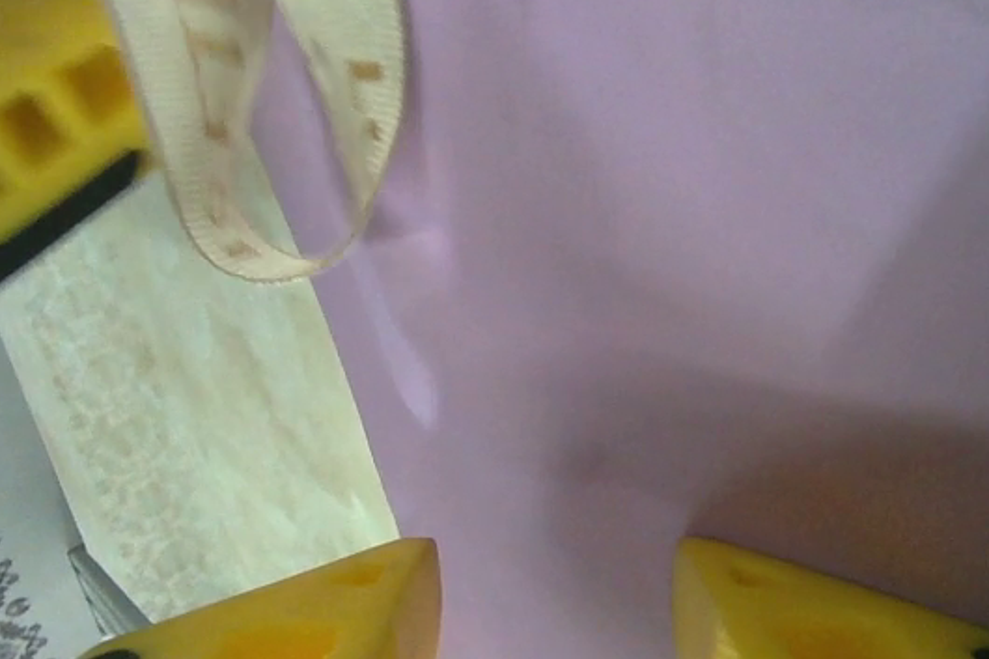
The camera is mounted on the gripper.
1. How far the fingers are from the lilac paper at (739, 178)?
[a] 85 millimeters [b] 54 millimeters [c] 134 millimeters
[b]
